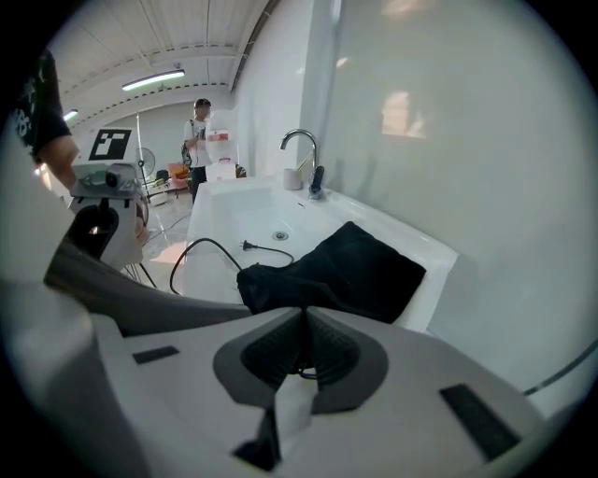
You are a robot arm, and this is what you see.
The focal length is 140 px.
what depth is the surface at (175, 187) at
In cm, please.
approximately 281.4 centimeters
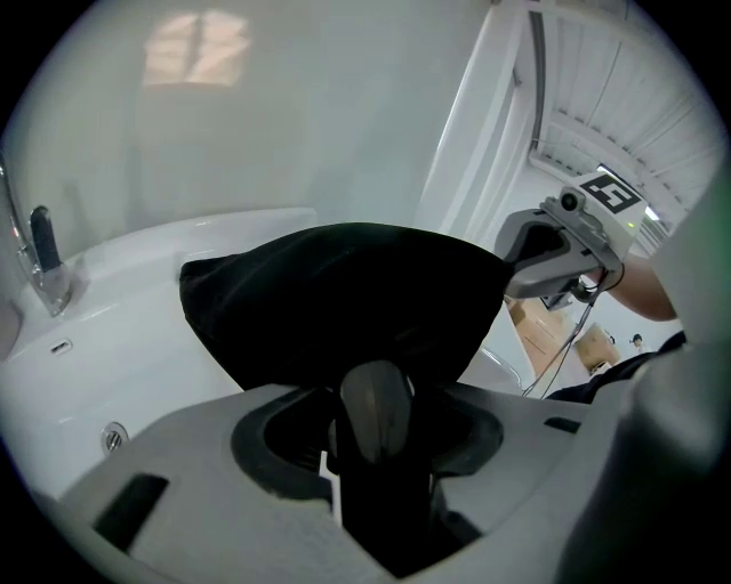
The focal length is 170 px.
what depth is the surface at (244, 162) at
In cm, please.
approximately 29.8 centimeters
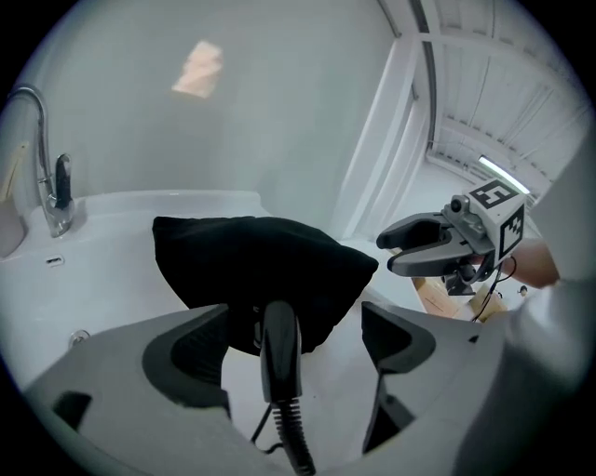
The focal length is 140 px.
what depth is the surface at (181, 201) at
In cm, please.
approximately 26.9 centimeters
